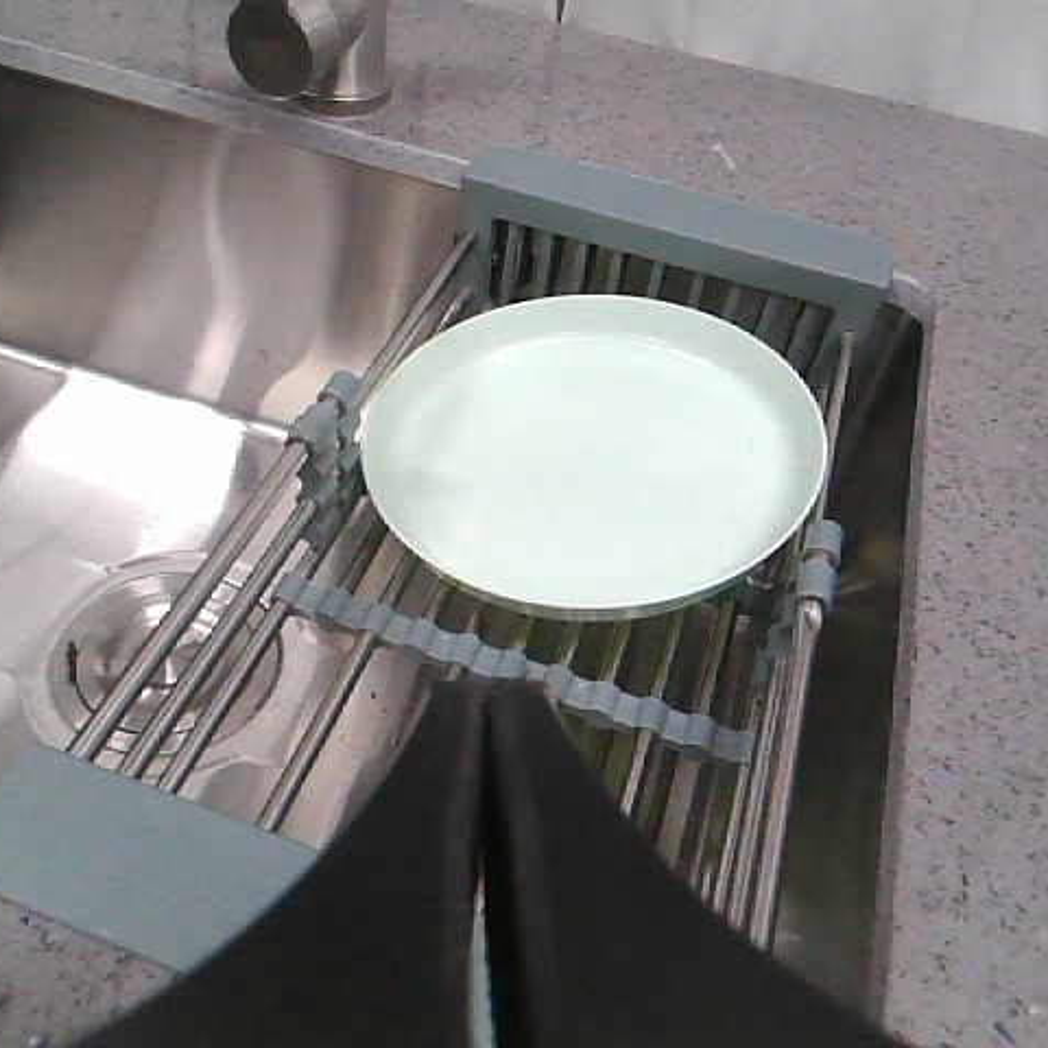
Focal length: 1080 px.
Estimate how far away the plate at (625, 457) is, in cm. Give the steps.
Actual size ≈ 17.1 cm
Endpoints: (363, 457), (826, 457)
Size in pixels = 826 - 363 = 463 px
Depth = focal length × actual size / size in pixels = 1080 × 17.1 / 463 = 39.9 cm
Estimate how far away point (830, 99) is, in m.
0.572
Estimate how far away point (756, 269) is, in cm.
45.6
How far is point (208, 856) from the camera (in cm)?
23.8
